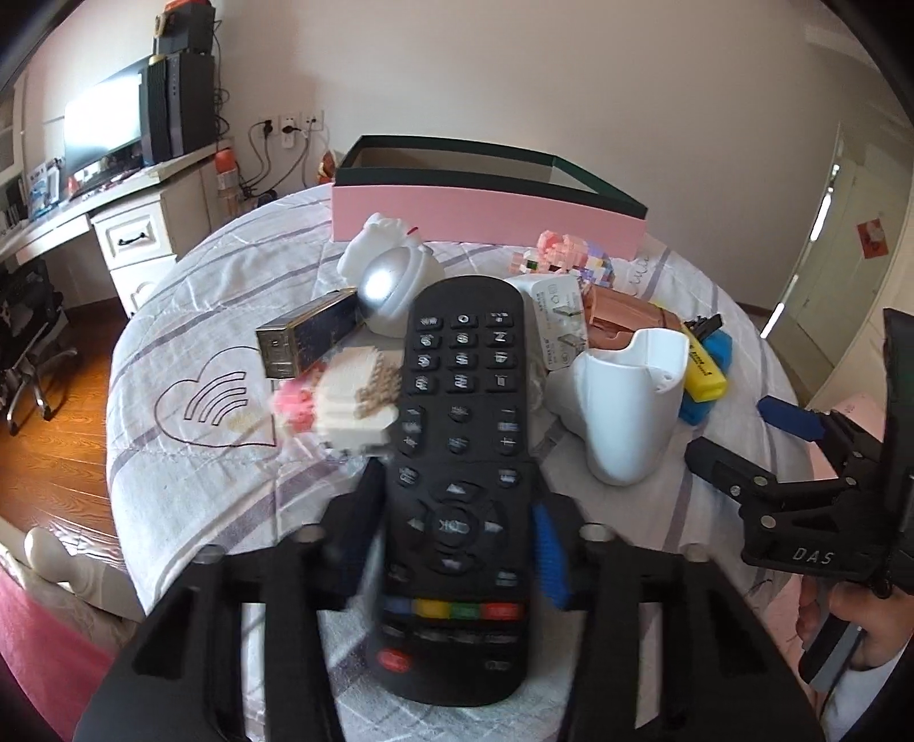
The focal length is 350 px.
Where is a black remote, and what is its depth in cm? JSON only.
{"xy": [449, 640], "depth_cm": 7.4}
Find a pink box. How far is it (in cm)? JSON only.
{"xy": [461, 192], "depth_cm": 25.4}
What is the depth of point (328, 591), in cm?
6.4
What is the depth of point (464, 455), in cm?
10.6
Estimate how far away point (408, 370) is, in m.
0.125
